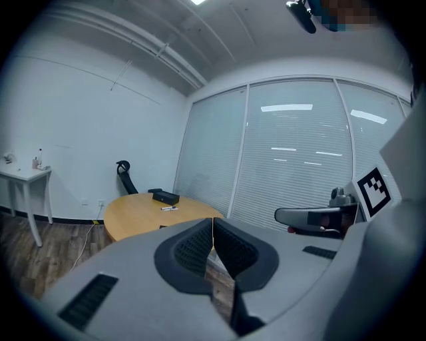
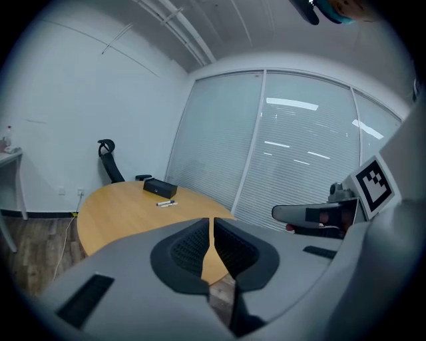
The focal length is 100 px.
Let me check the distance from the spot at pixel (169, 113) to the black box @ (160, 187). roughly 140.2 centimeters
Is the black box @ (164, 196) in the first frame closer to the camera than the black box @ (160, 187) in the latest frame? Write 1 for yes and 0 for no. 0
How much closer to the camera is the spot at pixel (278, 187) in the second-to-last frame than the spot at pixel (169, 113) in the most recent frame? 65.3 centimeters
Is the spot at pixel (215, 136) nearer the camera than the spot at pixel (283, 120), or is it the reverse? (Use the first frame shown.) the spot at pixel (283, 120)
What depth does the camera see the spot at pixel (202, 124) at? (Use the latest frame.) roughly 133.9 centimeters
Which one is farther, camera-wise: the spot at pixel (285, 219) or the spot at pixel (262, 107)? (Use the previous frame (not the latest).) the spot at pixel (262, 107)
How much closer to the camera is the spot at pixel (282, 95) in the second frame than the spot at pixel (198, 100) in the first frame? 96.4 centimeters
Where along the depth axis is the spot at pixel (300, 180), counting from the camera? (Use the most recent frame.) roughly 77.1 centimeters
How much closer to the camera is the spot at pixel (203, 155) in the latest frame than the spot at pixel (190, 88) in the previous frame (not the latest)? 79.2 centimeters
